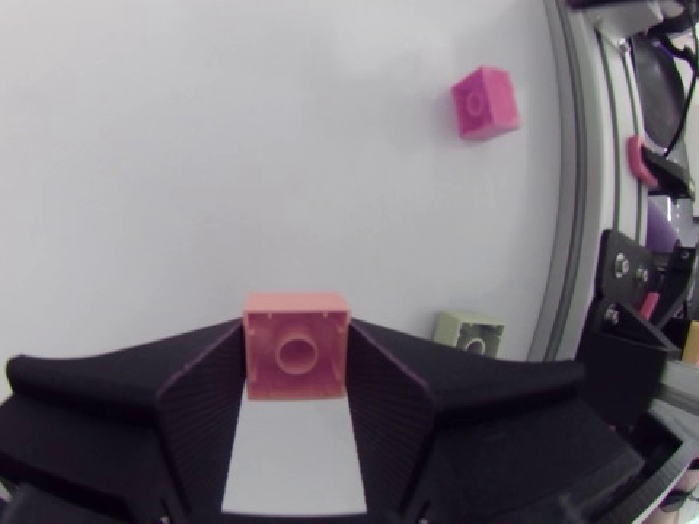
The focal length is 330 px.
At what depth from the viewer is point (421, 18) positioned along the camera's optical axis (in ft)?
0.506

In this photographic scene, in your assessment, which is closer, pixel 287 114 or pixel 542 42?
pixel 287 114

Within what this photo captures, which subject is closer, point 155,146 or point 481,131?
point 155,146

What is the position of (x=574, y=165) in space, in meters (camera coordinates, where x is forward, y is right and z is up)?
(0.175, 0.152, 0.058)

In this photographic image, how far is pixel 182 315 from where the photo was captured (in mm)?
137

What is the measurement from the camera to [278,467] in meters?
0.157

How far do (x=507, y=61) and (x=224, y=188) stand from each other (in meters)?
0.194

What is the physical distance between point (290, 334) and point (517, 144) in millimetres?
173

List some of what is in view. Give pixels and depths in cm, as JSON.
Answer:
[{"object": "orange brick", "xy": [296, 328], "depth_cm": 9.1}]

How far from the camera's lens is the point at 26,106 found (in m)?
0.101

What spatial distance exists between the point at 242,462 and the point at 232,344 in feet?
0.386

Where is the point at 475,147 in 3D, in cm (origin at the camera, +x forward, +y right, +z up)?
(16.8, 7.2, 6.1)

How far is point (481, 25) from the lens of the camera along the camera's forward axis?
165 mm

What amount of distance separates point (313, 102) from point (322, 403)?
0.149 m

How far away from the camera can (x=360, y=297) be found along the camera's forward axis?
0.516 feet

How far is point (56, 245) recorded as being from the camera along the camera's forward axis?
116 millimetres

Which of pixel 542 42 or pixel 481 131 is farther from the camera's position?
pixel 542 42

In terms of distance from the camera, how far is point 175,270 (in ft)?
0.441
